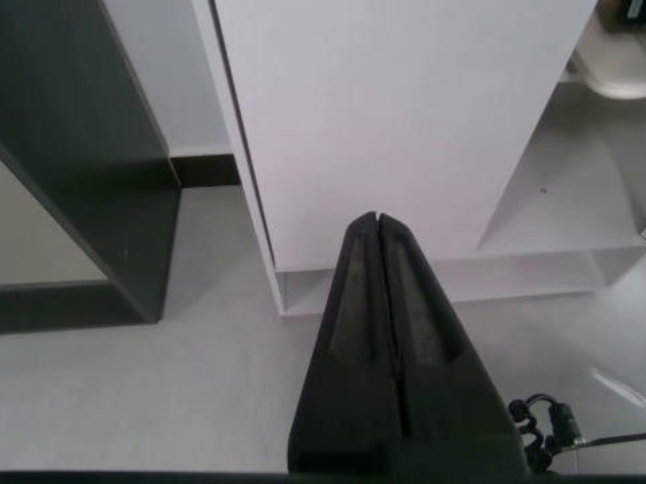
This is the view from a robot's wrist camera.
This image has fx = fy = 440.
depth order the surface at (x=555, y=43) vs the surface at (x=537, y=231) - farther: surface at (x=537, y=231)
foreground pick, the surface at (x=456, y=110) vs the surface at (x=638, y=231): surface at (x=456, y=110)
camera depth of the surface at (x=171, y=118) (mm): 690
